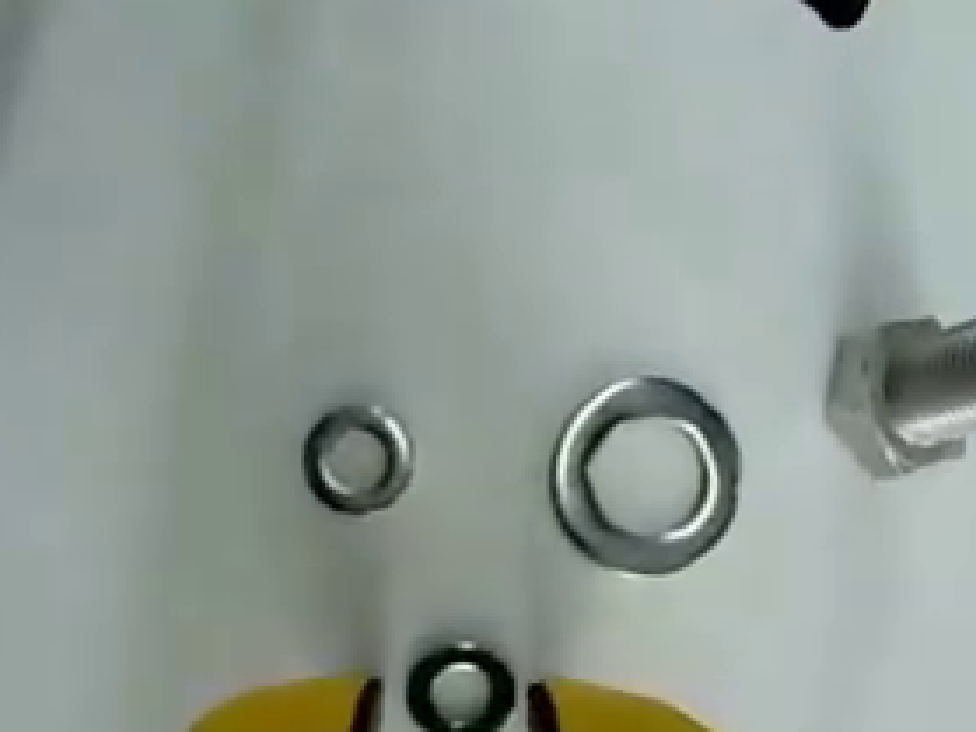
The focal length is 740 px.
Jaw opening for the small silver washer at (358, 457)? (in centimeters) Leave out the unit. 1.8
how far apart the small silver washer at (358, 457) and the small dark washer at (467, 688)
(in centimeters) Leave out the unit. 4.5
